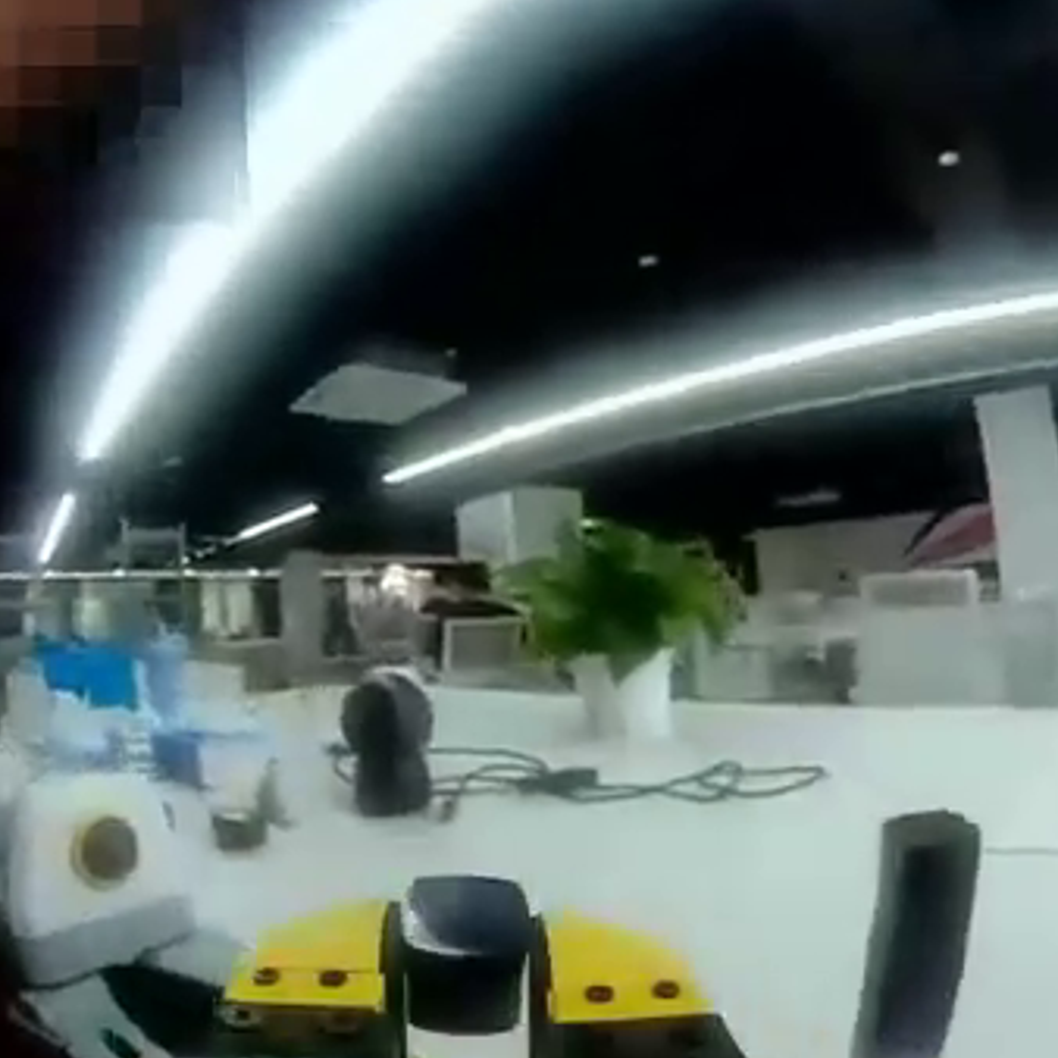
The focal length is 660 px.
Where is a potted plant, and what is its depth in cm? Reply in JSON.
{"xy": [621, 596], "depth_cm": 89.1}
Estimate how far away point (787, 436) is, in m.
4.510
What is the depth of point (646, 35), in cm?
149.9
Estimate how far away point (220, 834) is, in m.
0.515
